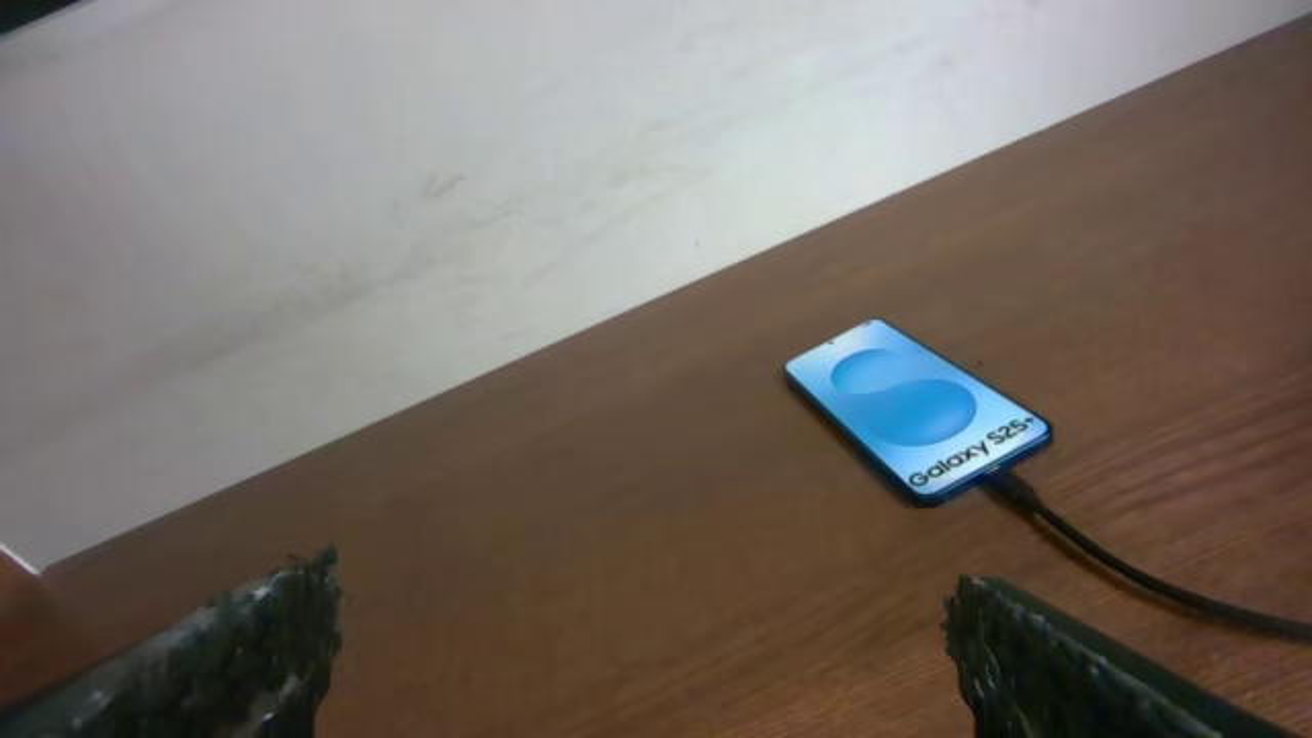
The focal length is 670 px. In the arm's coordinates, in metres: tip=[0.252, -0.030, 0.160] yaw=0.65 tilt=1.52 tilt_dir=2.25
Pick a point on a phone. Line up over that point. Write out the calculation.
Phone: at (935, 427)
Where the gripper would land: below the image
Offset right in the image: about 0.088 m
Offset up in the image: about 0.217 m
Image right, in the arm's axes = (cos(yaw), sin(yaw)) = (cos(0.65), sin(0.65)) = (0.796, 0.605)
Image up, in the arm's axes = (-sin(yaw), cos(yaw)) = (-0.605, 0.796)
Move = offset right * image right + offset up * image up = 0.088 * (0.796, 0.605) + 0.217 * (-0.605, 0.796) = (-0.061, 0.226) m
Target = tip + move = (0.252, -0.030) + (-0.061, 0.226) = (0.191, 0.196) m
Distance to move = sqrt((-0.061)^2 + 0.226^2) = 0.234 m
Lined up to begin with (within 0.02 m)? 0.234 >= 0.02, so no
